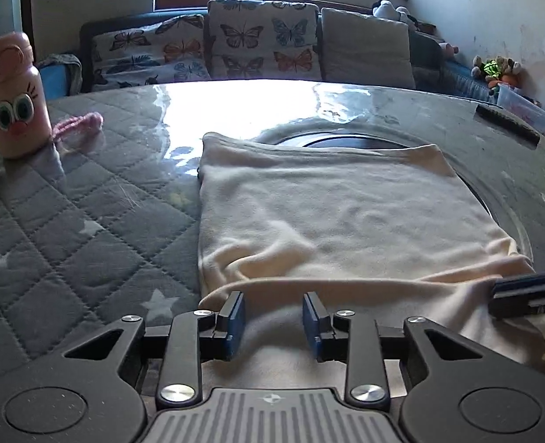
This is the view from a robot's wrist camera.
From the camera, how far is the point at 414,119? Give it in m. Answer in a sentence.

From where the picture was taken, the point at 414,119 is about 0.486 m away.

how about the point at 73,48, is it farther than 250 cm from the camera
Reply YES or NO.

NO

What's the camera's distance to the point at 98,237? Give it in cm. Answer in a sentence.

In camera coordinates, the point at 98,237 has a depth of 23.2 cm.

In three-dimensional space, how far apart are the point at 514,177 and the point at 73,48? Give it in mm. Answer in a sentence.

The estimated distance from the point at 73,48 to the point at 514,177 is 2127 mm.

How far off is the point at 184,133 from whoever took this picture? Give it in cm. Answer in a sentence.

Looking through the camera, the point at 184,133 is about 37.1 cm away.

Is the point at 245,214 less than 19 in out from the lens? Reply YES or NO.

YES

